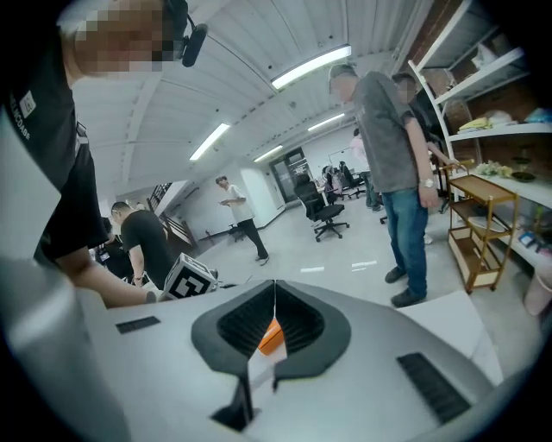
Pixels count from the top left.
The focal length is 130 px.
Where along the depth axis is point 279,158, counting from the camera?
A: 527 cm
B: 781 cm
A
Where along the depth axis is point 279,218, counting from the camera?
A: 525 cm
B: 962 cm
A
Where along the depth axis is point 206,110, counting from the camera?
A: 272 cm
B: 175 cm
B
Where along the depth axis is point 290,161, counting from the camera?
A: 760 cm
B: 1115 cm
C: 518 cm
C
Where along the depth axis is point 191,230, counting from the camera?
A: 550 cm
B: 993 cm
A
